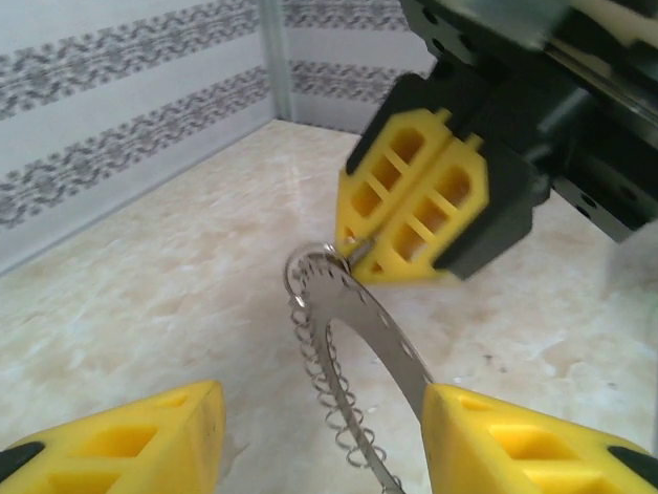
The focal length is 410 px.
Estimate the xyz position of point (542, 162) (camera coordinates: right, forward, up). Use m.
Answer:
(0.059, 0.114, 0.023)

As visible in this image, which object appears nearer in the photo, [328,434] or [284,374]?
[328,434]

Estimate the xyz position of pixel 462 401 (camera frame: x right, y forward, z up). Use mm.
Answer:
(26, 82, -31)

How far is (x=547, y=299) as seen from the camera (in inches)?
17.07

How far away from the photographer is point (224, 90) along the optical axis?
81.4 cm

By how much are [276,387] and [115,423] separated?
31.9 centimetres

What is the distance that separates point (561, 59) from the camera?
0.11 meters

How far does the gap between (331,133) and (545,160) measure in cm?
72.7

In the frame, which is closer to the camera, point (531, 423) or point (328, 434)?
point (531, 423)

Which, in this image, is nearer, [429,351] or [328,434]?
[328,434]

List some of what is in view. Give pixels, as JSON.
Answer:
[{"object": "keyring", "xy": [289, 274]}]

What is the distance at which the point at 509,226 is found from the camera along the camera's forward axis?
0.12 metres

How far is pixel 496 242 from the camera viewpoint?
0.13 meters

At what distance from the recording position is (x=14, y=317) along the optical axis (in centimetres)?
47.1

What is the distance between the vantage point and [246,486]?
1.012 ft

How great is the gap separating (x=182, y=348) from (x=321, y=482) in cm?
19.6

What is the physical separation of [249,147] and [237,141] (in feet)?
0.20

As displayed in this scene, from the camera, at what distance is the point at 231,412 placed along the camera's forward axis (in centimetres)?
35.7
